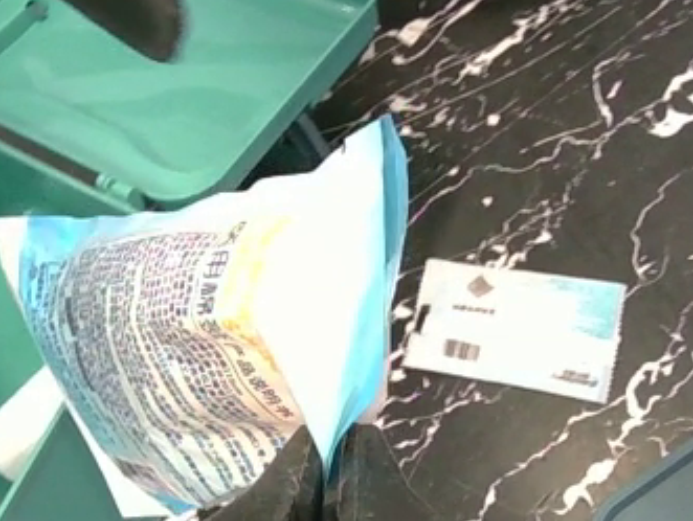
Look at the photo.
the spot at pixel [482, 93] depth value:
46.4 centimeters
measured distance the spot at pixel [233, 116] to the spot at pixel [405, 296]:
12.5 centimeters
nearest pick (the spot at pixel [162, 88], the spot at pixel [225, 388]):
the spot at pixel [225, 388]
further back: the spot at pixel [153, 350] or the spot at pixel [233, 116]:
the spot at pixel [233, 116]
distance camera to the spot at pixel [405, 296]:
43.4 centimeters
